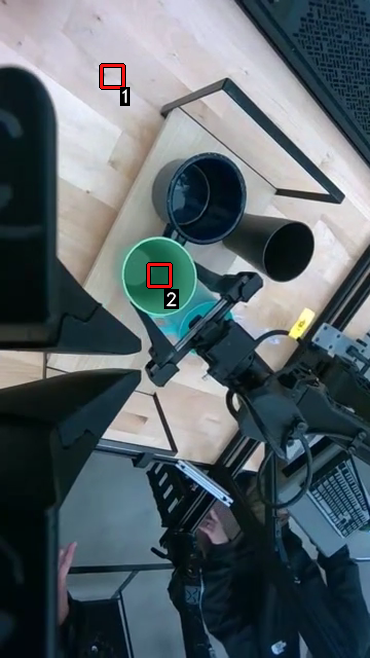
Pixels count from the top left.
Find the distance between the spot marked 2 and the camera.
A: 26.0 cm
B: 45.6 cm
B
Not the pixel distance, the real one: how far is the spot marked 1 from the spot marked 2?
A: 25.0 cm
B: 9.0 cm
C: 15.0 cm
A
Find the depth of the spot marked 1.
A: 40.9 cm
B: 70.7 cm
A
